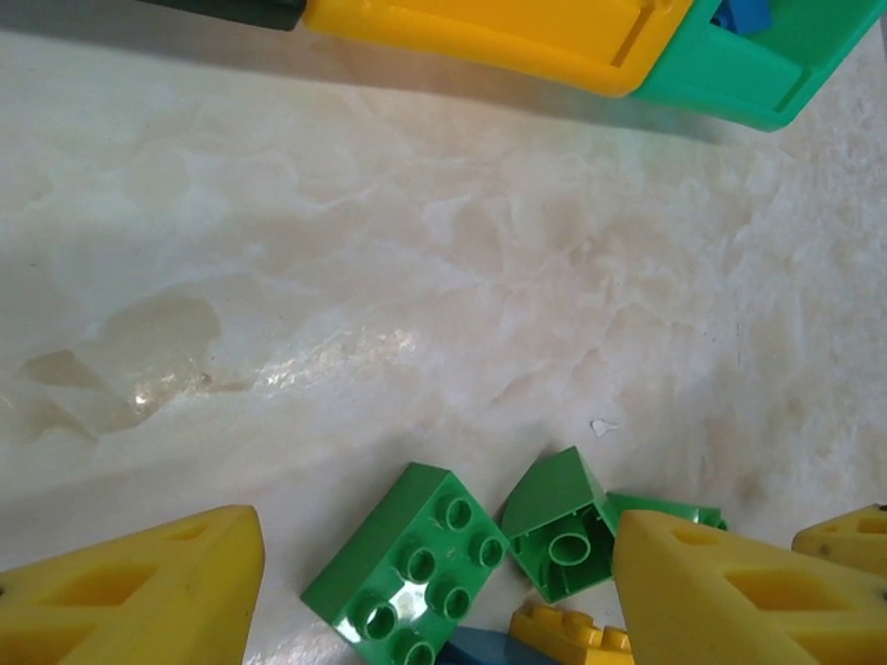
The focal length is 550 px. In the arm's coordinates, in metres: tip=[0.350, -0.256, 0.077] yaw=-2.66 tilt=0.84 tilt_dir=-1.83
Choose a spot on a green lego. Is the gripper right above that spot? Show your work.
Green lego: pixel (395, 592)
Where the gripper would land: (299, 492)
Error right in the image ≈ 0.018 m
Error up in the image ≈ -0.023 m
Image right, in the arm's axes = (cos(yaw), sin(yaw)) = (cos(-2.66), sin(-2.66)) = (-0.886, -0.463)
Image up, in the arm's axes = (-sin(yaw), cos(yaw)) = (0.463, -0.886)
Move = error right × image right + error up × image up = 0.018 × (-0.886, -0.463) + (-0.023) × (0.463, -0.886) = (-0.027, 0.012) m
New position = tip + move = (0.350, -0.256) + (-0.027, 0.012) = (0.323, -0.244) m
Length of the move = √((-0.027)² + 0.012²) = 0.030 m
Lined up (within 0.02 m)? 0.030 ≥ 0.02, so no
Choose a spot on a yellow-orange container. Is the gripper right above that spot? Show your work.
Yellow-orange container: pixel (599, 47)
Where the gripper would land: (299, 492)
Error right in the image ≈ 0.074 m
Error up in the image ≈ 0.133 m
Image right, in the arm's axes = (cos(yaw), sin(yaw)) = (cos(-2.66), sin(-2.66)) = (-0.886, -0.463)
Image up, in the arm's axes = (-sin(yaw), cos(yaw)) = (0.463, -0.886)
Move = error right × image right + error up × image up = 0.074 × (-0.886, -0.463) + 0.133 × (0.463, -0.886) = (-0.004, -0.152) m
New position = tip + move = (0.350, -0.256) + (-0.004, -0.152) = (0.346, -0.408) m
Length of the move = √((-0.004)² + (-0.152)²) = 0.152 m
Lined up (within 0.02 m)? 0.152 ≥ 0.02, so no
